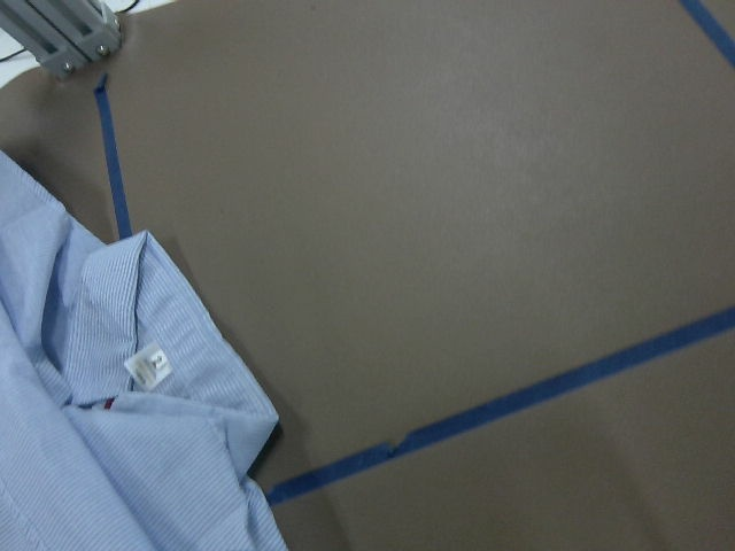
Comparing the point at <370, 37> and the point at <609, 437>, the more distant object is the point at <370, 37>.
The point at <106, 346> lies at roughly 34.8 centimetres from the camera.
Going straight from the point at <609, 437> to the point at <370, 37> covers 29.9 centimetres.
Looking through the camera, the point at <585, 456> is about 25.8 centimetres away.
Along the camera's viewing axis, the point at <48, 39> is 41.0 centimetres out.
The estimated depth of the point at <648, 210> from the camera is 28.8 centimetres.
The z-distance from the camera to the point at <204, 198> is 37.0 centimetres.
